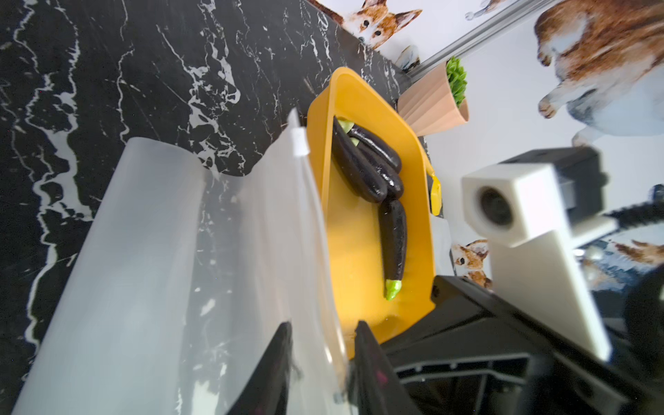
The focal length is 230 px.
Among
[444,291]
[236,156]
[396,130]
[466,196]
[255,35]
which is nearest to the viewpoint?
[466,196]

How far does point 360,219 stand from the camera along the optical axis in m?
0.374

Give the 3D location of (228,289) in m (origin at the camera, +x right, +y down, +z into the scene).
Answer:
(-0.090, 0.077, 0.218)

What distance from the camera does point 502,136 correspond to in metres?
0.570

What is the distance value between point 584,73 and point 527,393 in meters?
0.679

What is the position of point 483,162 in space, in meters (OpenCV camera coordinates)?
(0.412, -0.096, 0.599)

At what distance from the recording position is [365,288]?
0.349 m

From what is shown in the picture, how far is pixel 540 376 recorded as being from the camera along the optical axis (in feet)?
0.289

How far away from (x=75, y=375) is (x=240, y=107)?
0.795ft

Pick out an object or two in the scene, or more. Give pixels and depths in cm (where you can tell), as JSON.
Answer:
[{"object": "white slider", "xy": [300, 142]}, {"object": "yellow tray", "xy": [359, 252], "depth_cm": 35.6}]

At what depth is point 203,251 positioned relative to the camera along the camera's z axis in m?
0.209

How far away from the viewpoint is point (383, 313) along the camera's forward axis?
365 mm

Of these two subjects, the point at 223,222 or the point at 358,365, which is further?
the point at 223,222

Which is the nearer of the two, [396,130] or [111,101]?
[111,101]

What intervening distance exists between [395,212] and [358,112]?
0.165 metres

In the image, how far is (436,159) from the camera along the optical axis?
67.3 cm

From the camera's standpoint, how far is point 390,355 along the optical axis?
4.20 inches

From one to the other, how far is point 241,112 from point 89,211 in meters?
0.159
